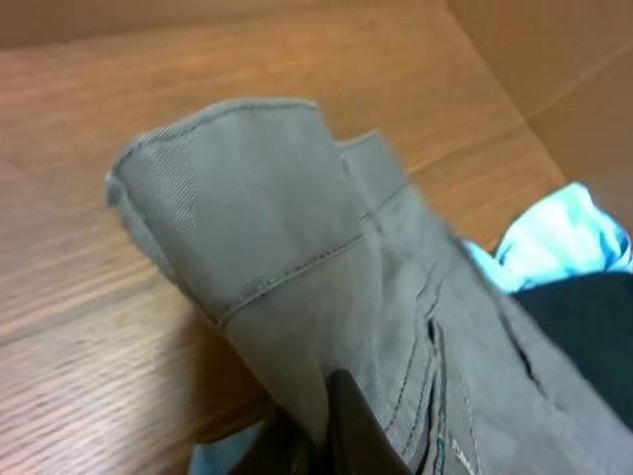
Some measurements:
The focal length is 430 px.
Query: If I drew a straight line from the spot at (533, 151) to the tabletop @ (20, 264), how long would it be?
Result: 0.40 meters.
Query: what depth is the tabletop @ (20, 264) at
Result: 0.22 meters.
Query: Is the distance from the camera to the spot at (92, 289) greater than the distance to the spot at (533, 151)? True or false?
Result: False.
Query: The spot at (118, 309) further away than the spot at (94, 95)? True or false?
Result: False.
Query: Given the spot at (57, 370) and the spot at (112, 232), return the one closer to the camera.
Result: The spot at (57, 370).
